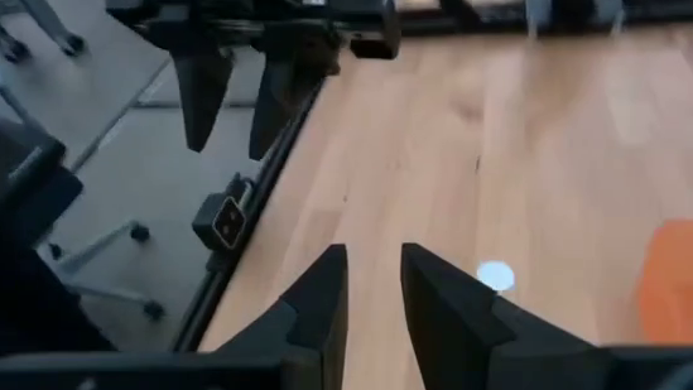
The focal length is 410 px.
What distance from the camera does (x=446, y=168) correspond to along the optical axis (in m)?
0.475

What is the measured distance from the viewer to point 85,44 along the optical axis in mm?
2988

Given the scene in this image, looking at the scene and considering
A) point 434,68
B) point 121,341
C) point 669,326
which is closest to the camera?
point 669,326

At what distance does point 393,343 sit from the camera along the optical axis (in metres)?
0.347

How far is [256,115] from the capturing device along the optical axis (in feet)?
0.787

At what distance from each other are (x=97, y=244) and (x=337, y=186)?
1431mm

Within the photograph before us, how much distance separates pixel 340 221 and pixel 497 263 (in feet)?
0.543

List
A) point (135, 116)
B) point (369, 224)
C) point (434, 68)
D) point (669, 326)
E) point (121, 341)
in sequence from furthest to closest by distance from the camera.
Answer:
point (135, 116) → point (121, 341) → point (434, 68) → point (369, 224) → point (669, 326)

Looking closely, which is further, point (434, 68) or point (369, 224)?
point (434, 68)

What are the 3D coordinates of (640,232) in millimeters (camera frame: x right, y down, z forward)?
(270, 35, 379)

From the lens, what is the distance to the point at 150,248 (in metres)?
1.562

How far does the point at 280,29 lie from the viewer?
23.4 cm

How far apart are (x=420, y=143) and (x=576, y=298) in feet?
0.805

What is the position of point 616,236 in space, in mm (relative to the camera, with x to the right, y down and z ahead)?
(249, 38, 380)

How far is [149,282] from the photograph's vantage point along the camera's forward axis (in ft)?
4.757

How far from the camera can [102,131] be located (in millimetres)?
2165

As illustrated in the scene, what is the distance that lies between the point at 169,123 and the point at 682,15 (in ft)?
6.849

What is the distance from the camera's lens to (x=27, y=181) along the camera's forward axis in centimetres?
97.0

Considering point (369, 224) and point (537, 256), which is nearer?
point (537, 256)

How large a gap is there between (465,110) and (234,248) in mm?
338

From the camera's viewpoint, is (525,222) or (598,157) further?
(598,157)

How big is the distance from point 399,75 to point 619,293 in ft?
1.349

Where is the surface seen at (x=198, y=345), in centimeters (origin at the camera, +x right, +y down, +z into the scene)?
(-13.8, 14.1, 38.2)
